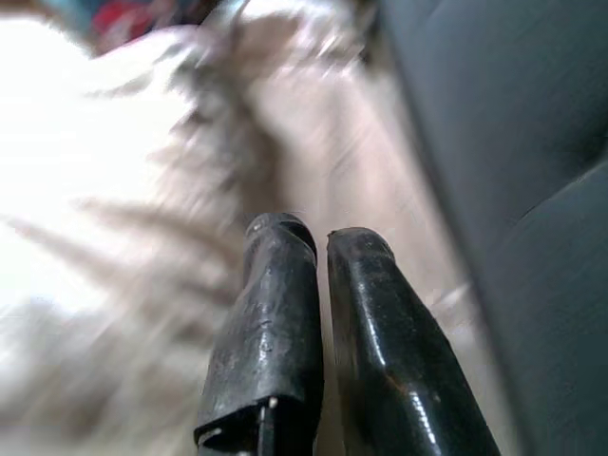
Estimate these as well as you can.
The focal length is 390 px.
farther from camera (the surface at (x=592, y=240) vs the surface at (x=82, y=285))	the surface at (x=82, y=285)
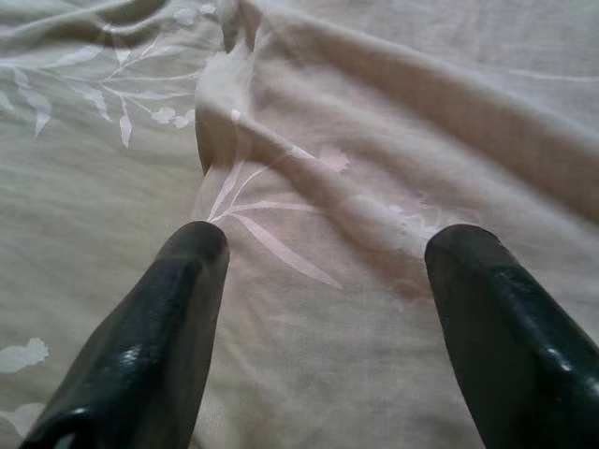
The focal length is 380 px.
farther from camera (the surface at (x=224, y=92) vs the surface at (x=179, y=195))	the surface at (x=179, y=195)
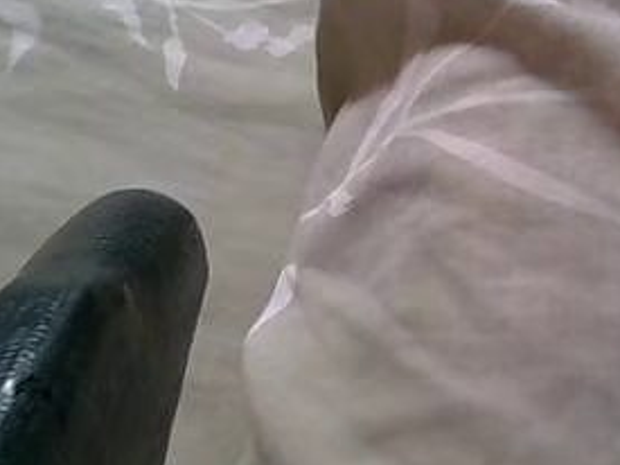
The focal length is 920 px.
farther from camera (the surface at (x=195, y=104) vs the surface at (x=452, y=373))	the surface at (x=195, y=104)
